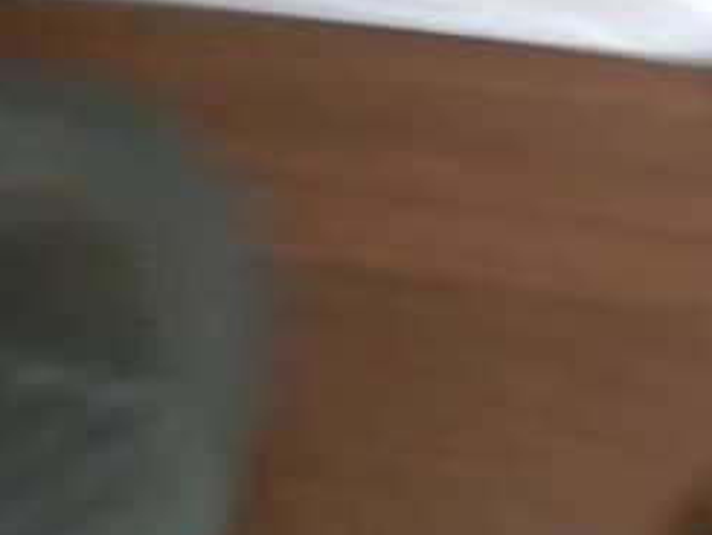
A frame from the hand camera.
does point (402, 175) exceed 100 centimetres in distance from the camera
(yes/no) no
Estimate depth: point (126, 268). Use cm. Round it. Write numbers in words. forty-nine centimetres
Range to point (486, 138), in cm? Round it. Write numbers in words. fifty-four centimetres
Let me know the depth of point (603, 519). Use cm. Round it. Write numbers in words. forty-eight centimetres
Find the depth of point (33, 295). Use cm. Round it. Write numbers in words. forty-nine centimetres
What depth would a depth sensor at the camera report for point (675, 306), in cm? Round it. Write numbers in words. fifty centimetres
